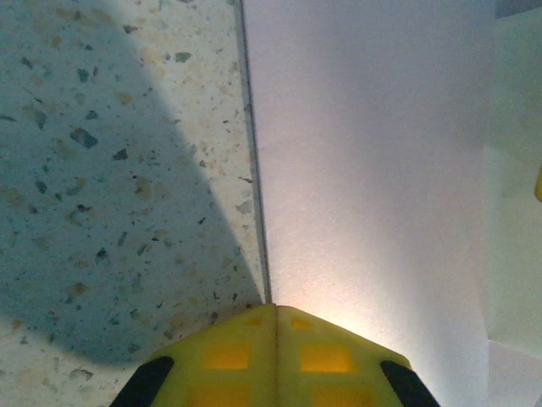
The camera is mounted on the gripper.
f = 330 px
the letter at x=512, y=170 camera depth - 13.3 centimetres
pixel x=118, y=310 camera distance - 7.5 centimetres
distance from camera to pixel x=152, y=230 - 7.7 centimetres
pixel x=22, y=342 camera depth - 6.7 centimetres
camera depth of pixel x=69, y=313 - 7.0 centimetres
point-to-point distance the letter at x=512, y=170–pixel x=32, y=384 - 17.0 centimetres
true distance pixel x=329, y=23 to pixel x=52, y=183 - 8.1 centimetres
